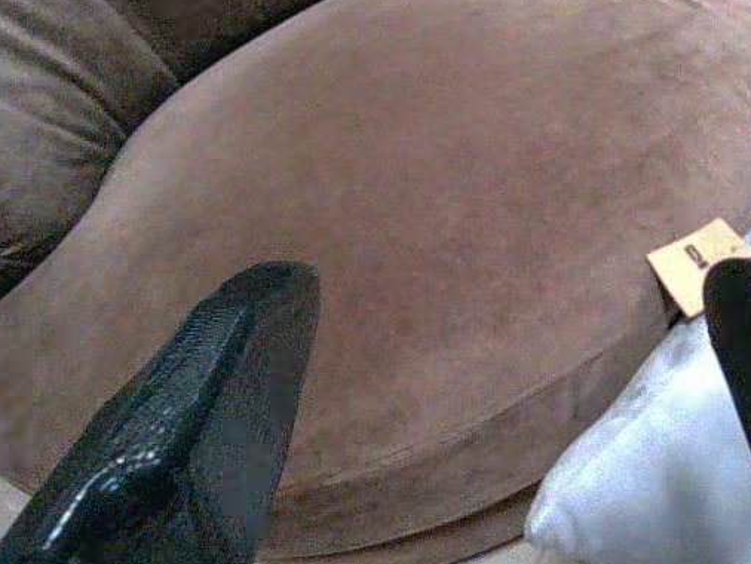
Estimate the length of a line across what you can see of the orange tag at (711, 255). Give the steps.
Actual size ≈ 5.0 cm
Edges: (667, 288), (739, 236)
Size in pixels = √((739 - 667)² + (288 - 236)²) = 89 px
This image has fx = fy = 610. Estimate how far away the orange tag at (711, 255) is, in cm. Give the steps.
Depth = focal length × actual size / size in pixels = 610 × 5.0 / 89 = 34.3 cm
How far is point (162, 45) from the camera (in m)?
0.620
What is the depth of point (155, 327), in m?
0.383
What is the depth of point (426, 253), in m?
0.355
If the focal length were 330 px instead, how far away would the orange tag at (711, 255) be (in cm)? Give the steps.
Depth = focal length × actual size / size in pixels = 330 × 5.0 / 89 = 18.5 cm
